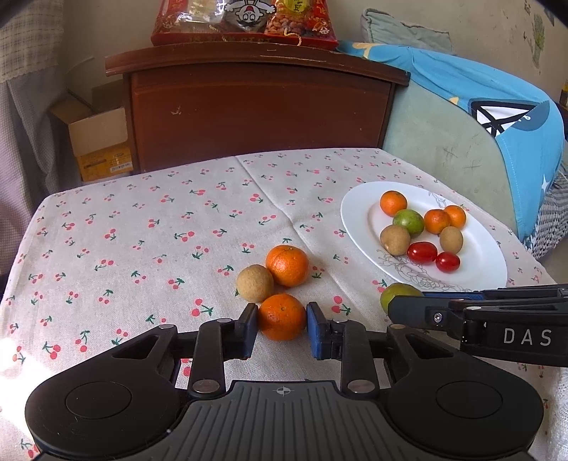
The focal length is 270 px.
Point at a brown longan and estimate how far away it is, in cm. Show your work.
Position in the image: (255, 283)
Edges: (238, 292), (272, 275)
Apparent size = √((272 − 238)² + (292 − 275)²) = 38 px
Physical size ≈ 2.5 cm
Distance from the camera = focal length × physical size / apparent size = 270 × 2.5 / 38 = 17.8 cm
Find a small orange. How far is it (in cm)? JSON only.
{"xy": [282, 316], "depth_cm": 14.0}
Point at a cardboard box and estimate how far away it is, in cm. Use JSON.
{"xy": [95, 141], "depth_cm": 36.8}
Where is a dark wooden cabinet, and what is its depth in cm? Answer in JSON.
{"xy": [258, 106], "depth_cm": 34.5}
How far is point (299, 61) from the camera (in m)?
0.31
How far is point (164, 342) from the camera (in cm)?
7.9
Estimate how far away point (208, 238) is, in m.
0.23
